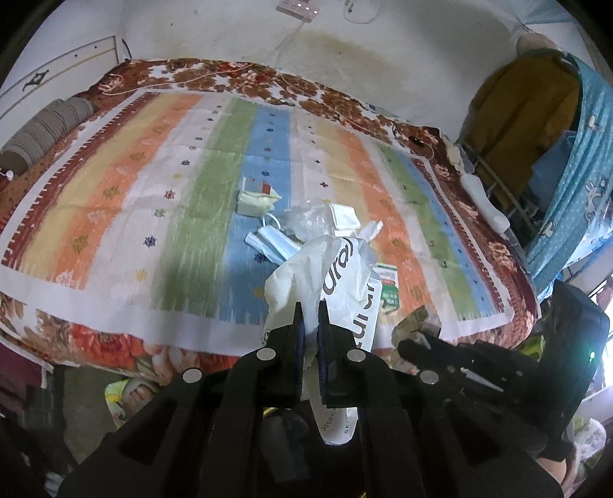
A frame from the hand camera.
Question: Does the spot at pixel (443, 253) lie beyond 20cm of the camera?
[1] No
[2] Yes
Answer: 2

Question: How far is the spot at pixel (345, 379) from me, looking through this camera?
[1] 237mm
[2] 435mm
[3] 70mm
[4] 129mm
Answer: 3

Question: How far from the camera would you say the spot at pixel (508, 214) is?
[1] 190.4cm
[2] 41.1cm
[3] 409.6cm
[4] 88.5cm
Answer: 4

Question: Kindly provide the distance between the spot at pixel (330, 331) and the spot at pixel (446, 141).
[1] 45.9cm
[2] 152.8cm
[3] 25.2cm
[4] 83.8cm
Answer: 2

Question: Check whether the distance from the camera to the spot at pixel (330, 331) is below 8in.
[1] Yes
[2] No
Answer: 1

